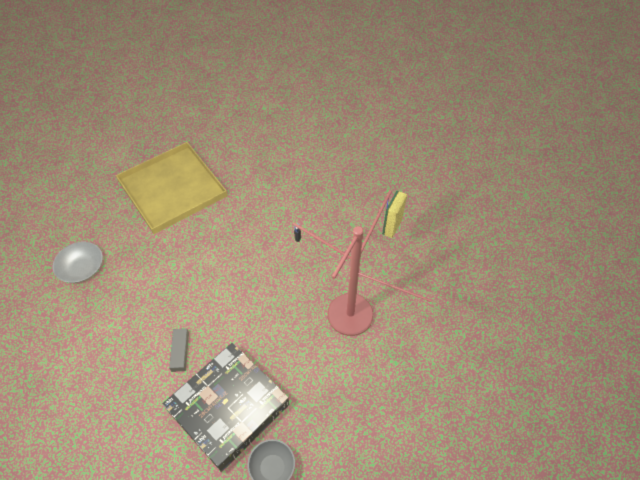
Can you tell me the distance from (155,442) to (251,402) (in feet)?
0.719

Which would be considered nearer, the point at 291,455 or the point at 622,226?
the point at 291,455

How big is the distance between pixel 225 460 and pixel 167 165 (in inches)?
34.09

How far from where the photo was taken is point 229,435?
3.687 feet

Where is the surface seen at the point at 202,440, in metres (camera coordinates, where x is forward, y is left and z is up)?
(1.118, 0.237, -0.404)

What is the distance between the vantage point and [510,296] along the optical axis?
53.71 inches

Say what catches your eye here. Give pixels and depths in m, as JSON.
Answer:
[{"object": "tray", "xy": [171, 187], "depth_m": 1.561}, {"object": "sponge", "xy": [394, 214], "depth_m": 1.256}]

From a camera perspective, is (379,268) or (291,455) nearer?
(291,455)

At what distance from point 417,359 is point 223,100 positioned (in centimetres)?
102.7

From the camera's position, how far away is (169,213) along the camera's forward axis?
1509mm

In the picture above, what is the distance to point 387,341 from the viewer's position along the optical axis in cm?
129.6

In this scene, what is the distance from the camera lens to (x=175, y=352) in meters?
1.254

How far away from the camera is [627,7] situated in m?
2.064

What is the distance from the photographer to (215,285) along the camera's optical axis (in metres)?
1.383

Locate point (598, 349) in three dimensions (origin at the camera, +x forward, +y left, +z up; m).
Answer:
(1.284, -0.645, -0.254)

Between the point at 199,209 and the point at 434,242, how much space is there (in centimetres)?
63.9

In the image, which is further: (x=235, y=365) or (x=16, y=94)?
(x=16, y=94)

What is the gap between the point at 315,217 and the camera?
150.4 centimetres
